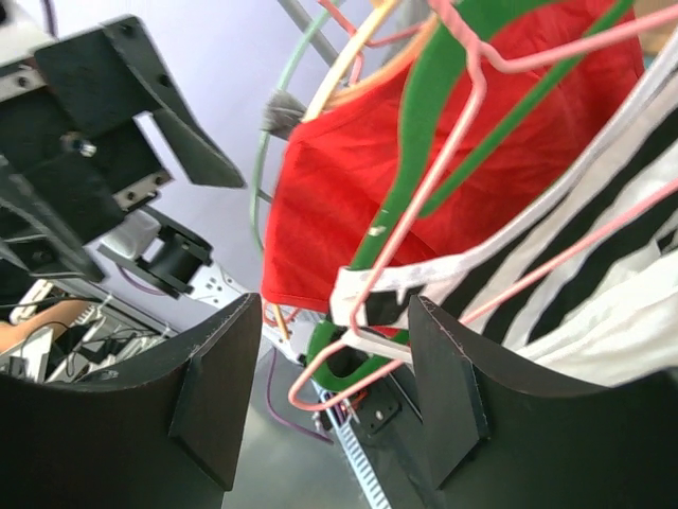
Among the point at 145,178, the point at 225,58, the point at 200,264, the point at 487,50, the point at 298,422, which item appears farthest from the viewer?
the point at 298,422

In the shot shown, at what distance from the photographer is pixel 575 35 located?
0.285m

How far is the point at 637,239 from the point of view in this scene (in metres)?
0.256

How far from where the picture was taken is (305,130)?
0.855ft

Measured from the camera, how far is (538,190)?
1.075 feet

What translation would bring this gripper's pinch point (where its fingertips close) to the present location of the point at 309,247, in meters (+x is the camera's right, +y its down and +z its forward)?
(-0.019, -0.023, 0.147)

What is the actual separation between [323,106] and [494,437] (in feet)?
0.758

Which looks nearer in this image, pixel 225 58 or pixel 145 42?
pixel 145 42

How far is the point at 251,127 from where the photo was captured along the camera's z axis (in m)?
0.727

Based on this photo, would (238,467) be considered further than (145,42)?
Yes

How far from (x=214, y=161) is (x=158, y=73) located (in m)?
0.064

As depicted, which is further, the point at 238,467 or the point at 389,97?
the point at 238,467

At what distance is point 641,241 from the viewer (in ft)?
0.843

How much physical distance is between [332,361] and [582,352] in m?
0.163

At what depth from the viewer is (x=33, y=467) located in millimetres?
45

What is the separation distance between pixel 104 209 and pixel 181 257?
34.2 cm

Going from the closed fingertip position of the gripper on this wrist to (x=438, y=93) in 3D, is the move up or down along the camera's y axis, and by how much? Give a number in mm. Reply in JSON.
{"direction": "up", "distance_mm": 93}

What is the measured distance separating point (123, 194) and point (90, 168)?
0.081 ft

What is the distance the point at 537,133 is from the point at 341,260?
0.566ft

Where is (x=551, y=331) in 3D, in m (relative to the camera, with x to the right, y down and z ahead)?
(0.142, 0.052, 0.278)

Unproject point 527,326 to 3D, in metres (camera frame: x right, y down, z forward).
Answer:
(0.125, 0.048, 0.277)

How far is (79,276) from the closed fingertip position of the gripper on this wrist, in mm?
146

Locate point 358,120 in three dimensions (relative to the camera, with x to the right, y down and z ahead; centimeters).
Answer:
(1.1, -8.4, 26.1)

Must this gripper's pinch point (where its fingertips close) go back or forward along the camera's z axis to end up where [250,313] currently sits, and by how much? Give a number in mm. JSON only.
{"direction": "back", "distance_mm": 18}

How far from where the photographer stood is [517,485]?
0.209 feet

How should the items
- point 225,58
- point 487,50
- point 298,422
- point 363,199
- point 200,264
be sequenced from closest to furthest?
point 487,50
point 363,199
point 200,264
point 225,58
point 298,422

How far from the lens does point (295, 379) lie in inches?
32.61
